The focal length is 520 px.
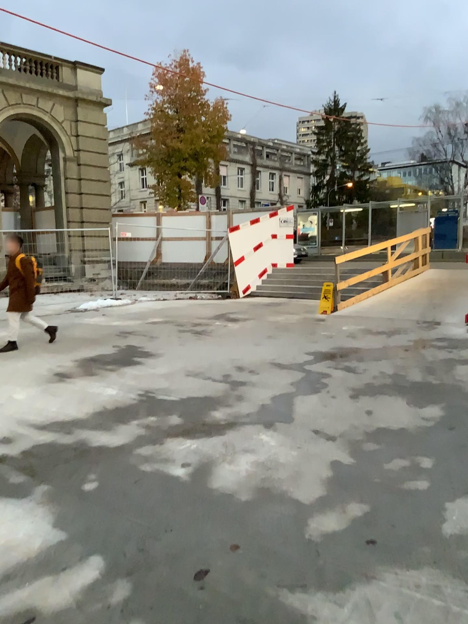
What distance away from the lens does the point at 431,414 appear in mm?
4109

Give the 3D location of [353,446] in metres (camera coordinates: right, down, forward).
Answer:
(0.84, 0.98, 3.60)

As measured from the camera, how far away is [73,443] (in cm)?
384

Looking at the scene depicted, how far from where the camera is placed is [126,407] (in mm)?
4656

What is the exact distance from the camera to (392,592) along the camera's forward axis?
2113 millimetres

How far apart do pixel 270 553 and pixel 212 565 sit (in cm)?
28

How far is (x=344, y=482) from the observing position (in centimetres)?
307

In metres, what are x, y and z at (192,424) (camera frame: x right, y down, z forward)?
(-0.33, 0.96, 4.18)

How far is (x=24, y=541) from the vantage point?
8.54ft

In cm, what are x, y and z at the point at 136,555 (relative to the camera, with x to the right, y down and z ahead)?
(-45, 118, 244)

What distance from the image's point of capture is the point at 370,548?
2414 millimetres

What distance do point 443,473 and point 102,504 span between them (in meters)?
2.03

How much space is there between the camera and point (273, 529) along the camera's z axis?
2609 mm

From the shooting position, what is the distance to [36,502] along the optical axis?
9.80ft

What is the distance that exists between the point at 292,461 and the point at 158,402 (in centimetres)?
174
